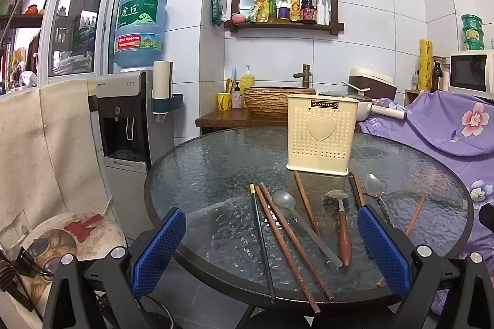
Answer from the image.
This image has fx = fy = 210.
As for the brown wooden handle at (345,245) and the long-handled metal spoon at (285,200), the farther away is the long-handled metal spoon.
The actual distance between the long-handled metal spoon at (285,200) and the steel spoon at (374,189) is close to 0.167 meters.
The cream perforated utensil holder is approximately 0.132 meters in width.
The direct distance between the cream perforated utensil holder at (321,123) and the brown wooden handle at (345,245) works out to 0.249 meters.
